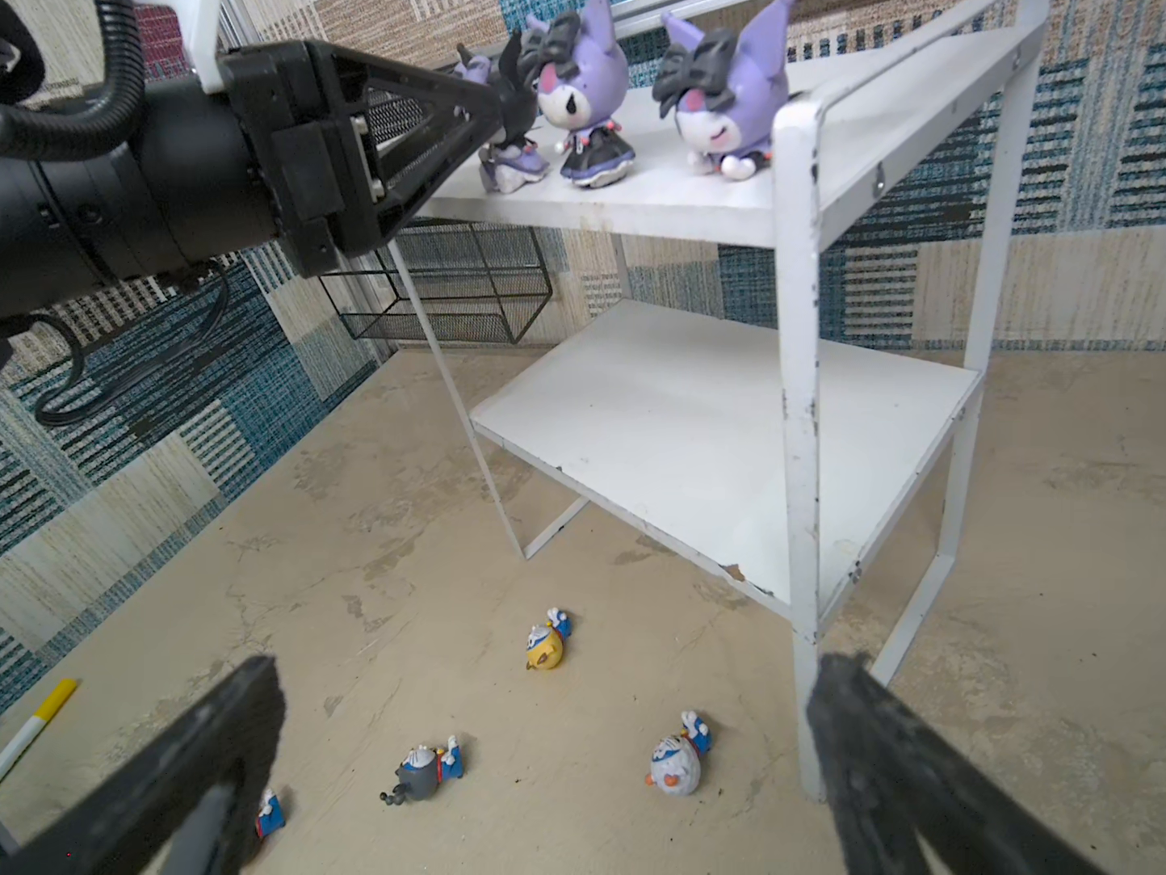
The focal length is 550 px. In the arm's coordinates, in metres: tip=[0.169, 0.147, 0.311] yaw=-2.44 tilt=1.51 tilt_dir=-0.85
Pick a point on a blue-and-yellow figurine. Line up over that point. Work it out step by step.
Blue-and-yellow figurine: at (543, 647)
Where the gripper would land: below the image
Gap right in the image ≈ -0.077 m
Gap up in the image ≈ 0.210 m
Image right, in the arm's axes = (cos(yaw), sin(yaw)) = (cos(-2.44), sin(-2.44)) = (-0.764, -0.645)
Image up, in the arm's axes = (-sin(yaw), cos(yaw)) = (0.645, -0.764)
Move = gap right × image right + gap up × image up = -0.077 × (-0.764, -0.645) + 0.210 × (0.645, -0.764) = (0.194, -0.111) m
Goal = tip + move = (0.169, 0.147) + (0.194, -0.111) = (0.363, 0.036) m
Length of the move = √(0.194² + (-0.111)²) = 0.224 m
Lined up to begin with (within 0.02 m)? 0.224 ≥ 0.02, so no
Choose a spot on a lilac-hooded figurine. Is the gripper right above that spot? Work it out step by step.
Lilac-hooded figurine: at (721, 82)
Where the gripper would land: below the image
Gap right in the image ≈ 0.073 m
Gap up in the image ≈ 0.125 m
Image right, in the arm's axes = (cos(yaw), sin(yaw)) = (cos(-2.44), sin(-2.44)) = (-0.764, -0.645)
Image up, in the arm's axes = (-sin(yaw), cos(yaw)) = (0.645, -0.764)
Move = gap right × image right + gap up × image up = 0.073 × (-0.764, -0.645) + 0.125 × (0.645, -0.764) = (0.025, -0.143) m
Goal = tip + move = (0.169, 0.147) + (0.025, -0.143) = (0.194, 0.004) m
Length of the move = √(0.025² + (-0.143)²) = 0.145 m
Lined up (within 0.02 m)? 0.145 ≥ 0.02, so no
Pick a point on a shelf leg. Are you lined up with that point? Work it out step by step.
Shelf leg: at (430, 338)
Where the gripper would land: below the image
Gap right in the image ≈ -0.102 m
Gap up in the image ≈ 0.308 m
Image right, in the arm's axes = (cos(yaw), sin(yaw)) = (cos(-2.44), sin(-2.44)) = (-0.764, -0.645)
Image up, in the arm's axes = (-sin(yaw), cos(yaw)) = (0.645, -0.764)
Move = gap right × image right + gap up × image up = -0.102 × (-0.764, -0.645) + 0.308 × (0.645, -0.764) = (0.277, -0.170) m
Goal = tip + move = (0.169, 0.147) + (0.277, -0.170) = (0.446, -0.023) m
Length of the move = √(0.277² + (-0.170)²) = 0.325 m
Lined up (within 0.02 m)? 0.325 ≥ 0.02, so no
